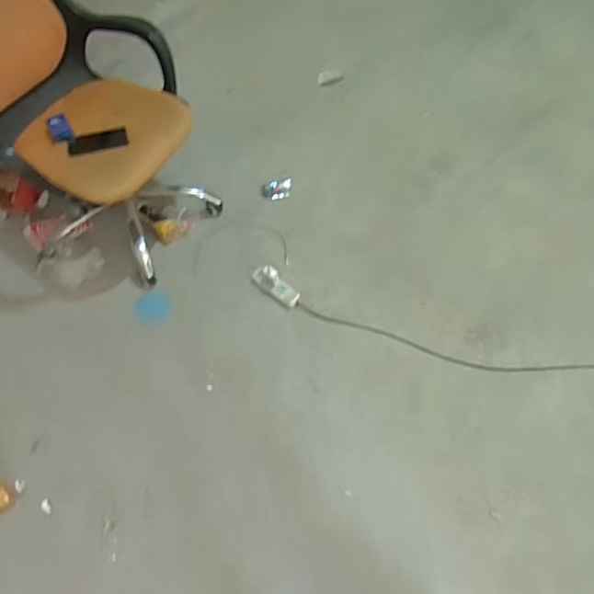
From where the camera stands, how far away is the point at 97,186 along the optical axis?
1432mm

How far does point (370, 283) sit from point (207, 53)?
1069mm

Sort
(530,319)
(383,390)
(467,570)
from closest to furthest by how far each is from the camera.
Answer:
(467,570) < (383,390) < (530,319)

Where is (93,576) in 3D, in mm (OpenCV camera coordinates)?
(-487, 669, 1224)

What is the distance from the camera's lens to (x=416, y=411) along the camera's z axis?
4.672 feet

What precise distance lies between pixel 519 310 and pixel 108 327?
1.30m

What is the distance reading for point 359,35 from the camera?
2.11 meters

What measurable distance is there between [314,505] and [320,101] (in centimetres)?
153.9

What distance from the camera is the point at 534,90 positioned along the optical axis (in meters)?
1.86

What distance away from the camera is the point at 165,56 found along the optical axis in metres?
1.47

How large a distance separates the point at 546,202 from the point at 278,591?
4.727ft

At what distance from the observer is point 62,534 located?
1.27m

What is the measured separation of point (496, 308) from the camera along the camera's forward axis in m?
1.57

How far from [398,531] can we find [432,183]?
3.720 ft

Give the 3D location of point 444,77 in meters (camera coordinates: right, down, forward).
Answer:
(0.585, -0.869, 2.029)

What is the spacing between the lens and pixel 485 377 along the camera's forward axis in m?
1.48

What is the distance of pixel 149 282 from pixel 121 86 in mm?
587

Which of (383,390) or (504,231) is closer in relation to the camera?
(383,390)

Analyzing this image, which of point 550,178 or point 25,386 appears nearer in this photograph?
point 25,386

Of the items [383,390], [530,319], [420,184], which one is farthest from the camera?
[420,184]

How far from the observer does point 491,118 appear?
187.8 cm

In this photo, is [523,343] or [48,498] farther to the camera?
[523,343]

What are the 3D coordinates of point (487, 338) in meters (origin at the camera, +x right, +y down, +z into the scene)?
(0.571, 0.125, 1.532)
